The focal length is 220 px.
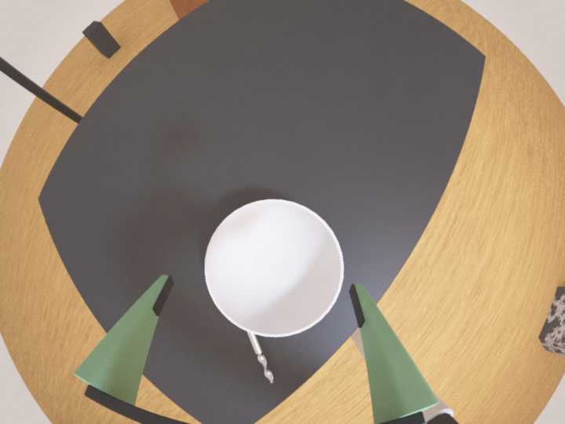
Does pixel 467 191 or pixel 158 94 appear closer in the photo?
pixel 158 94

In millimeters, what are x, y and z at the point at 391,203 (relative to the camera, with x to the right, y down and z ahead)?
(161, -12, 304)

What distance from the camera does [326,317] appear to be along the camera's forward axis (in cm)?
28.4

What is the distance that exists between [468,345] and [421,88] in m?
1.570

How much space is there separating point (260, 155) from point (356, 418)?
1.524 metres

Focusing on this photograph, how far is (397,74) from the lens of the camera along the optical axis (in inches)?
13.43

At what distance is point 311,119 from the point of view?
331mm

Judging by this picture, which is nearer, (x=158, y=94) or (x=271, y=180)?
(x=271, y=180)

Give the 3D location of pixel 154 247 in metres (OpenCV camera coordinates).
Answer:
(-0.203, 0.057, 0.312)

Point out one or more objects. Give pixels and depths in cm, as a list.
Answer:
- bowl (274, 268): 29.5 cm

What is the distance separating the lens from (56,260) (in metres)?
1.143

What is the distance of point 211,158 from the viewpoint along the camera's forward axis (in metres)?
0.329

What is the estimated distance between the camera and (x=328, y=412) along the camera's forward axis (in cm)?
90.8

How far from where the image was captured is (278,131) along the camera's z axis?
330 mm

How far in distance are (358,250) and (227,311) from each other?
190 mm

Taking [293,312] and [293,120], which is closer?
[293,312]

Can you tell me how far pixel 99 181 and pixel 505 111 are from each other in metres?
2.691

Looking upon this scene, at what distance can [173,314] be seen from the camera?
0.294 metres
